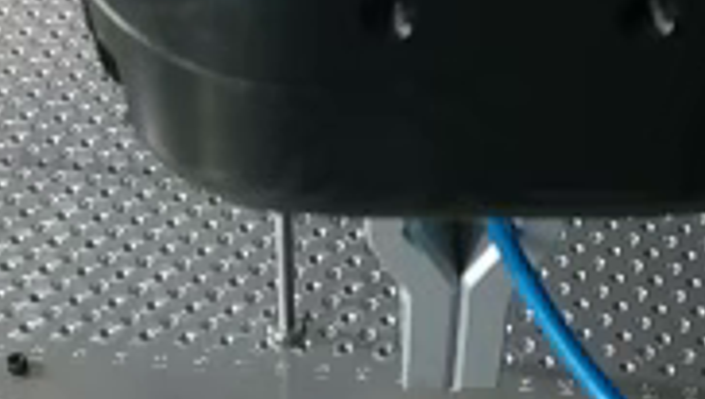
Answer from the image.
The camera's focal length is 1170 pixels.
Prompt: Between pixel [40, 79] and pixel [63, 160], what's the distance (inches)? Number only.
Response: 3.1

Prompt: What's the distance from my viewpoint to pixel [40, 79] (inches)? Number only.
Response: 28.8

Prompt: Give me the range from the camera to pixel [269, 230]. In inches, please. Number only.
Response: 25.3

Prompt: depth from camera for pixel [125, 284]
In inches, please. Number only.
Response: 24.0

